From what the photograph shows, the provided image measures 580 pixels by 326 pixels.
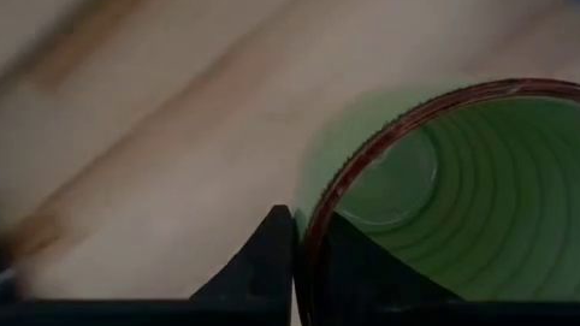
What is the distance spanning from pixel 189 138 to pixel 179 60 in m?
0.06

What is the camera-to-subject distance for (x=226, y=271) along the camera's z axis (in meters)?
0.07

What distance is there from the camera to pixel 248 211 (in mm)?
329

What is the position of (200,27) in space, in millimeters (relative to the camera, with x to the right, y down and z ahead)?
(-71, -106, 299)

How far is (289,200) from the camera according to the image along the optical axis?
0.33 meters

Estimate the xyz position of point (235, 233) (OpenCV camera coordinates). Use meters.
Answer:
(-0.047, 0.060, 0.331)

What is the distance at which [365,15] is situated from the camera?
312 mm

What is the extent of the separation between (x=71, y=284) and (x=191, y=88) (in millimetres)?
198

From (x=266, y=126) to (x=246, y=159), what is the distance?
32mm

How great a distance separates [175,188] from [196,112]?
2.58 inches

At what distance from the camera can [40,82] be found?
0.961ft

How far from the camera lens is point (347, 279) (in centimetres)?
7.0

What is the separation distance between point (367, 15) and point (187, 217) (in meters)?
0.22

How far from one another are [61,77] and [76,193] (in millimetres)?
94

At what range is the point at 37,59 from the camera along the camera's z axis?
0.951 ft

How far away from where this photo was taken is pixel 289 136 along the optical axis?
1.057 feet

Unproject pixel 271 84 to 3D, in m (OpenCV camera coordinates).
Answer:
(-0.016, -0.063, 0.313)

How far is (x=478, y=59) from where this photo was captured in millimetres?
328

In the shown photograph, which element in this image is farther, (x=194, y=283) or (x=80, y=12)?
(x=194, y=283)
